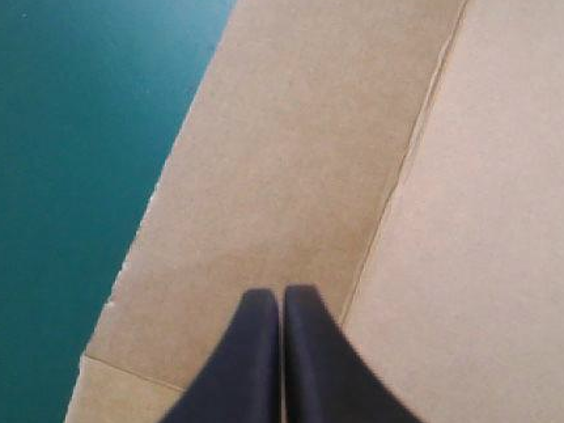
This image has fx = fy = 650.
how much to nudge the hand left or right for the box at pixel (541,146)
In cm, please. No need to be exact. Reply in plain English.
In the left-right direction, the box at pixel (541,146) is displaced from the claw by 11 cm right.
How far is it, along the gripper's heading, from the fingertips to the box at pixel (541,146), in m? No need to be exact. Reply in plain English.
The fingertips would come level with the box at pixel (541,146) after a forward move of 0.16 m.
